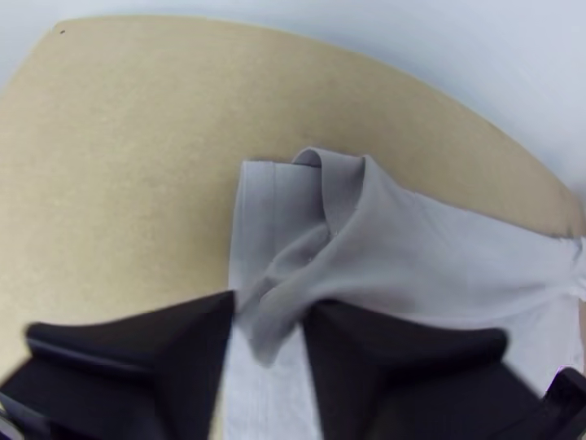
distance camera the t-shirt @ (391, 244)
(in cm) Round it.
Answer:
18
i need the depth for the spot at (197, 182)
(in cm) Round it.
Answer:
16
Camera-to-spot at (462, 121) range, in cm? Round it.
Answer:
29
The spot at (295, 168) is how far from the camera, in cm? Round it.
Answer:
17
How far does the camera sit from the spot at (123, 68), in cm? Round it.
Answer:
17
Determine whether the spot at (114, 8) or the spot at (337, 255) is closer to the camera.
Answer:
spot at (337, 255)
